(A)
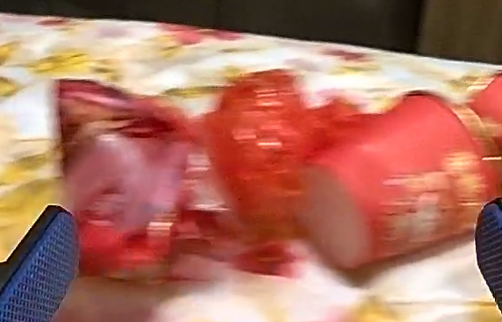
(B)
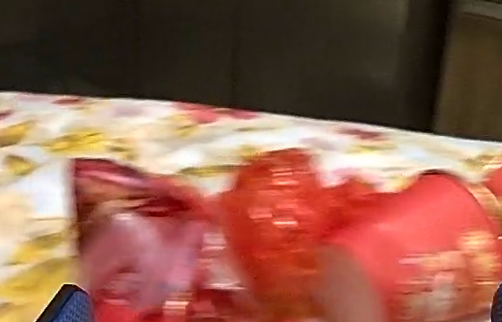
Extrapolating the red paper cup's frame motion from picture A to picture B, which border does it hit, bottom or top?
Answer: bottom
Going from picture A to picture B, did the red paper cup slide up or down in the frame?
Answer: down
